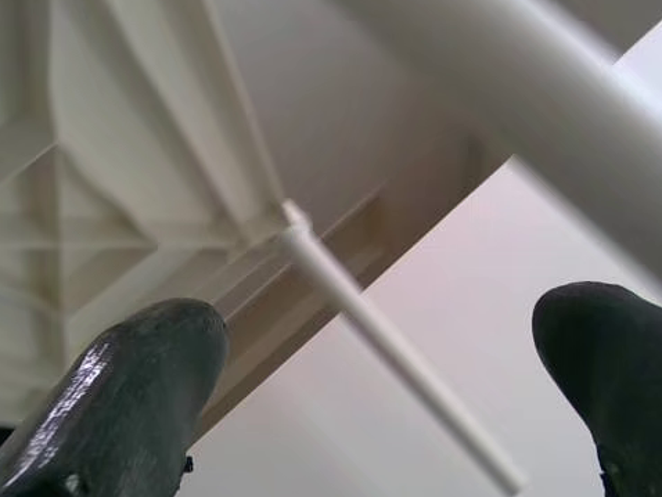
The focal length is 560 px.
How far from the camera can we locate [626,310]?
0.254 feet

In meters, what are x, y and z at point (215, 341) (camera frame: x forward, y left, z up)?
(0.095, 0.020, -0.016)

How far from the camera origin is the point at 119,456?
0.062m

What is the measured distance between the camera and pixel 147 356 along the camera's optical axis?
72 mm

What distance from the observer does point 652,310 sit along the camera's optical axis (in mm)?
75

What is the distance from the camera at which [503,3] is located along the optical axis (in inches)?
5.54

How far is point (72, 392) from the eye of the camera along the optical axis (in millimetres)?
64

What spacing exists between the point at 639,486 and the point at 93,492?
6.6 cm

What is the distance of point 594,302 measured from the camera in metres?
0.083

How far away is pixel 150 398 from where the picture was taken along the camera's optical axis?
0.070m

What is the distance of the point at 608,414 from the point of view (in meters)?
0.080

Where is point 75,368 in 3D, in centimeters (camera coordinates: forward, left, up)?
(7.0, 3.2, -1.5)

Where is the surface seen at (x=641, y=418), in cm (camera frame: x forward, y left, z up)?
(7.2, -4.1, -2.2)
